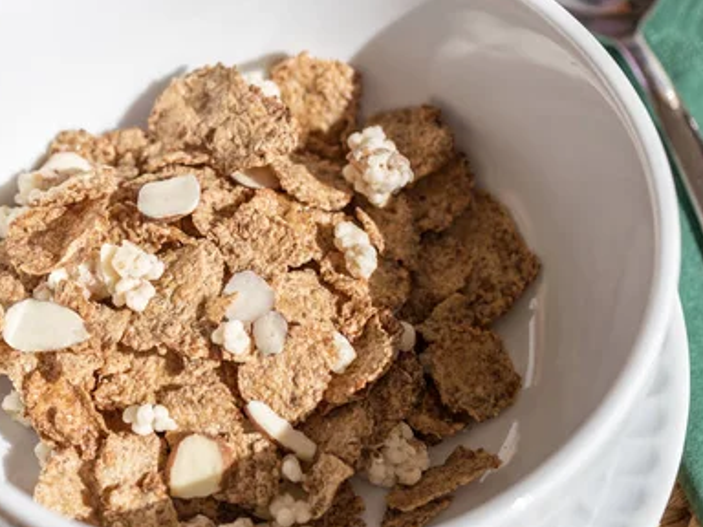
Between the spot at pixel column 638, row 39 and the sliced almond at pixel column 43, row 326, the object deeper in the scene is the spot at pixel column 638, row 39.
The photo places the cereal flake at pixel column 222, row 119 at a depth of 12.2 inches.
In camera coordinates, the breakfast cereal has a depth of 11.5 inches.
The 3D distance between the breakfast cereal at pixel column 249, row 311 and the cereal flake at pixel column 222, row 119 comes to 1.5 inches.
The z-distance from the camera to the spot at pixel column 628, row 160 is 11.0 inches.
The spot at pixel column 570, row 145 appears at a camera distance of 11.8 inches.
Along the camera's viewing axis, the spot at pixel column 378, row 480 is 11.3 inches out.
